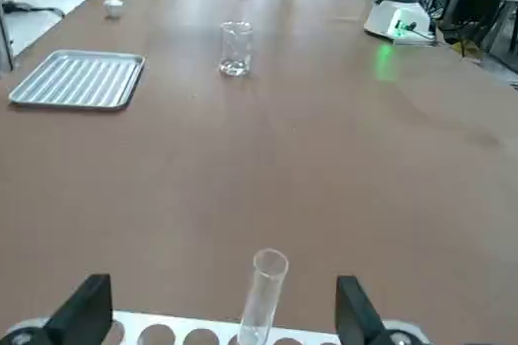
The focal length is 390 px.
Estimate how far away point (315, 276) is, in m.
0.418
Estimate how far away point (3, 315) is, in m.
0.345
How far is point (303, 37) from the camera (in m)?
1.152
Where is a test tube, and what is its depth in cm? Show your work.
Pixel: (260, 305)
Edges: (245, 305), (275, 312)
Size in the image = √((275 − 245)² + (312 − 305)²) = 31 px
Physical size ≈ 1.7 cm
Distance from the camera = focal length × physical size ÷ size in the image = 390 × 1.7 ÷ 31 = 21.4 cm
